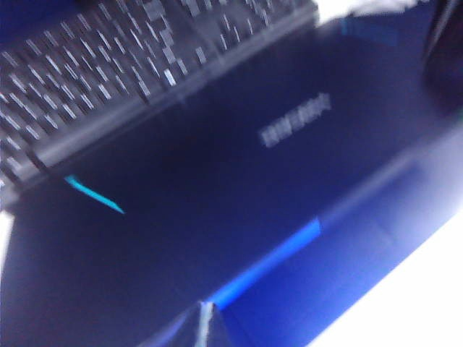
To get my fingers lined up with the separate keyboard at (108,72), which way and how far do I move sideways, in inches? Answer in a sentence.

The TCP must translate sideways to align with the separate keyboard at (108,72), by 4.9 in to the left.

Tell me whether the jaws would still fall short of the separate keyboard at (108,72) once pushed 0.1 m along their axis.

yes

